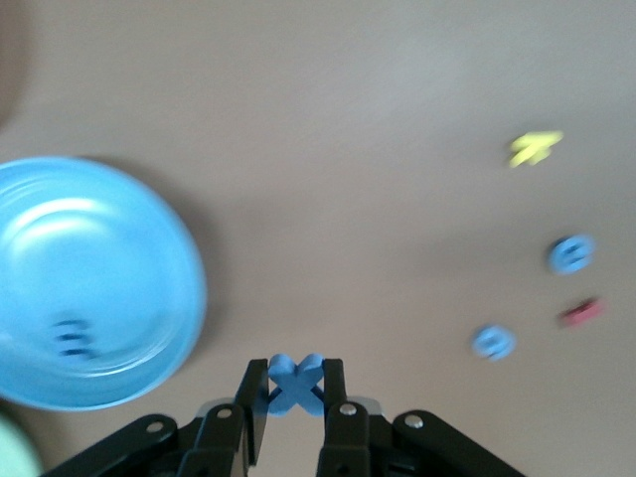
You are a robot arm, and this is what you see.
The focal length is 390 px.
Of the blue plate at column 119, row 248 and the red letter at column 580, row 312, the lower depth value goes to the blue plate.
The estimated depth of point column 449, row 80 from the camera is 30 centimetres.
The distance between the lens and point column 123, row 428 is 11 centimetres.
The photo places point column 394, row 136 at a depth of 31 centimetres.
